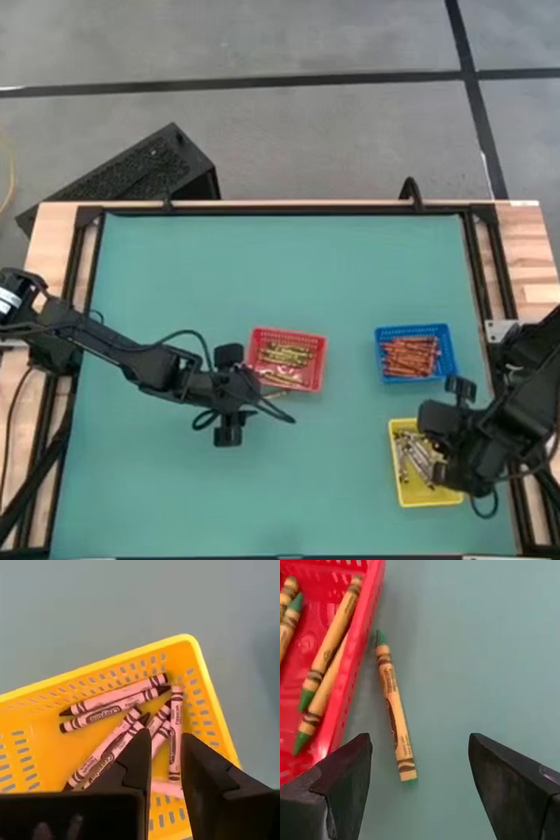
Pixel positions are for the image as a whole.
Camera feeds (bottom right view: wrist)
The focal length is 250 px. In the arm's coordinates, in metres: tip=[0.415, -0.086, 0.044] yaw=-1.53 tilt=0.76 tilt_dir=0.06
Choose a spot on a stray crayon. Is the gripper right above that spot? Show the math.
Stray crayon: pixel (394, 708)
Where the gripper would land: (415, 764)
Error right in the picture ≈ -0.013 m
Error up in the picture ≈ 0.035 m
Picture right, in the arm's axes = (cos(yaw), sin(yaw)) = (cos(-1.53), sin(-1.53)) = (0.041, -0.999)
Picture up, in the arm's axes = (-sin(yaw), cos(yaw)) = (0.999, 0.041)
Move = error right · picture right + error up · picture up = -0.013 · (0.041, -0.999) + 0.035 · (0.999, 0.041) = (0.034, 0.014) m
New position = tip + move = (0.415, -0.086) + (0.034, 0.014) = (0.449, -0.072) m
Distance to move = √(0.034² + 0.014²) = 0.037 m
Lined up (within 0.02 m)? 0.037 ≥ 0.02, so no
